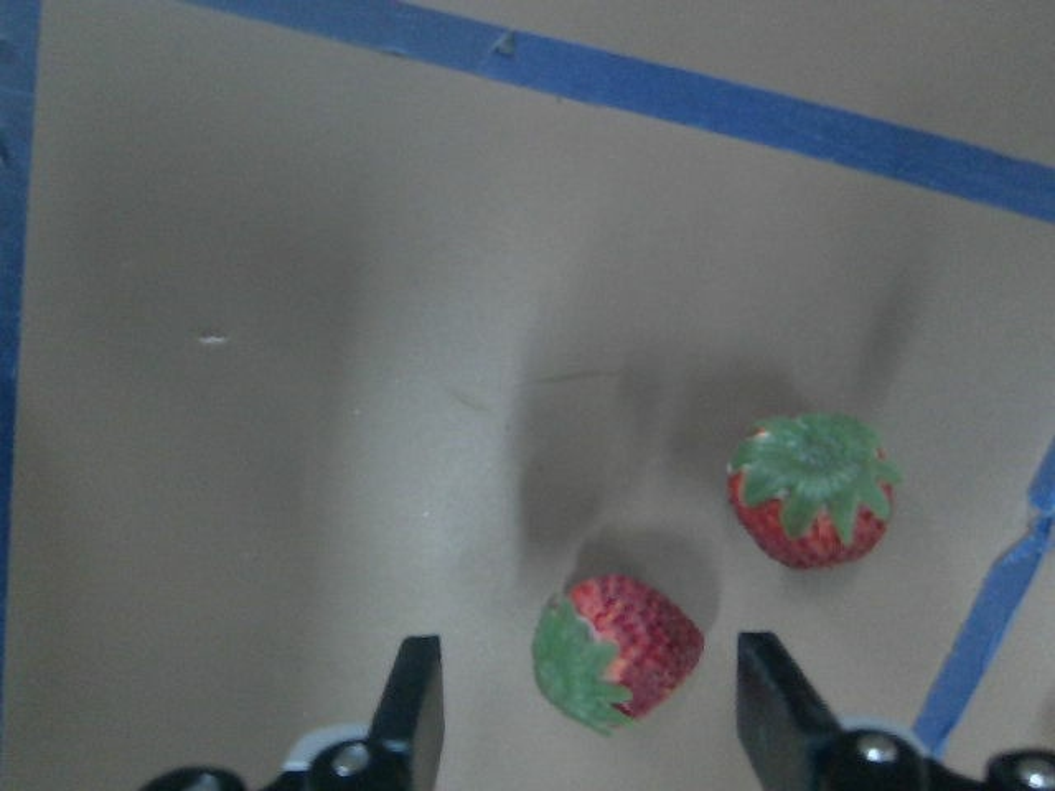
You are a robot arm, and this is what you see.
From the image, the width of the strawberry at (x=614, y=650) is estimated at 3.3 centimeters.
